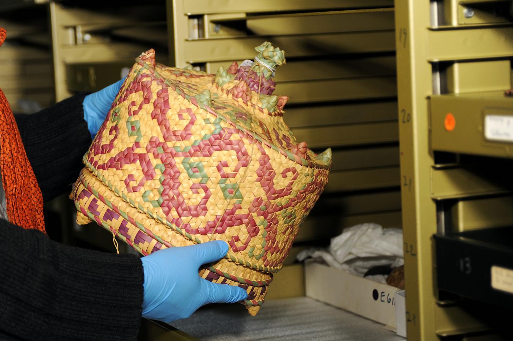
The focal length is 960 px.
Do you know how wide the woven basket is (meters)? Answer: 0.33 meters, roughly.
What's the grasp width for the blue nitrile glove at <183, 281> (meters)? Answer: Something like 0.10 meters.
distance camera the basket lid
(in meters) Answer: It's roughly 1.51 meters from the lens.
